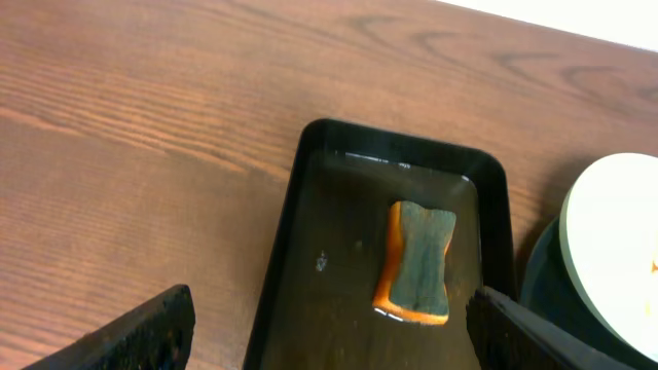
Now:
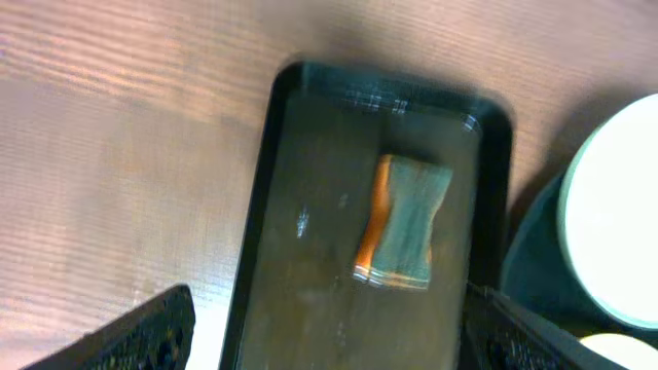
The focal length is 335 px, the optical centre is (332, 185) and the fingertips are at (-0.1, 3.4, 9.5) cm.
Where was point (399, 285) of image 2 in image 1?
[419, 320]
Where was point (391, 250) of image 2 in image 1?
[408, 285]
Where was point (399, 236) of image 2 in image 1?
[415, 272]
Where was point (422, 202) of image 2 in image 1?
[432, 241]
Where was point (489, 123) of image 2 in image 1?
[483, 175]
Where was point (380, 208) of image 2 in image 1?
[395, 245]
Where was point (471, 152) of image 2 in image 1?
[470, 204]
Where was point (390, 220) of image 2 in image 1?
[405, 256]
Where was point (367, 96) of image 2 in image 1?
[377, 155]
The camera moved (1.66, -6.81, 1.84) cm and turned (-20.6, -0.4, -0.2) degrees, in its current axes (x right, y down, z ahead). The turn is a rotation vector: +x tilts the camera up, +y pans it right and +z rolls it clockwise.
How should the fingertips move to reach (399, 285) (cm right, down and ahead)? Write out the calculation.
Same point in image 1: (419, 320)
Lens distortion: small
With the camera's turn undone = (419, 320) rotated by (20.6, 0.4, 0.2) degrees = (415, 193)
Disparity in y = 193 − 285 = -92 px
Pixels from centre = 193 − 185 = 8 px
Depth = (focal length × move down − pixels from centre × move ahead) ÷ disparity = (335 × (-6.81) − 8 × 1.84) ÷ (-92) = (-2281.35 − 14.72) ÷ (-92) = -2296.07 ÷ (-92) = 25.0 cm
Right of the camera = (x − centre x) × depth ÷ focal length = (399 − 332) × 25.0 ÷ 335 = 5.0 cm
Down from the camera = (y − centre y) × depth ÷ focal length = (285 − 185) × 25.0 ÷ 335 = 7.5 cm
From the fingertips = (right, down, depth) − fingertips = (5.0, 7.5, 25.0) − (-0.1, 3.4, 9.5) = (5.1, 4.1, 15.5) cm
If I closed now, would that point be between the fingertips? no
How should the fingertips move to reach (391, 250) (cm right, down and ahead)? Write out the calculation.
Same point in image 1: (408, 285)
Lens distortion: small
With the camera's turn undone = (408, 285) rotated by (20.6, 0.4, 0.2) degrees = (407, 162)
Disparity in y = 162 − 250 = -88 px
Pixels from centre = 162 − 185 = -23 px
Depth = (focal length × move down − pixels from centre × move ahead) ÷ disparity = (335 × (-6.81) − (-23) × 1.84) ÷ (-88) = (-2281.35 − (-42.32)) ÷ (-88) = -2239.03 ÷ (-88) = 25.4 cm
Right of the camera = (x − centre x) × depth ÷ focal length = (391 − 332) × 25.4 ÷ 335 = 4.5 cm
Down from the camera = (y − centre y) × depth ÷ focal length = (250 − 185) × 25.4 ÷ 335 = 4.9 cm
From the fingertips = (right, down, depth) − fingertips = (4.5, 4.9, 25.4) − (-0.1, 3.4, 9.5) = (4.6, 1.5, 15.9) cm
If I closed now, would that point be between the fingertips? no
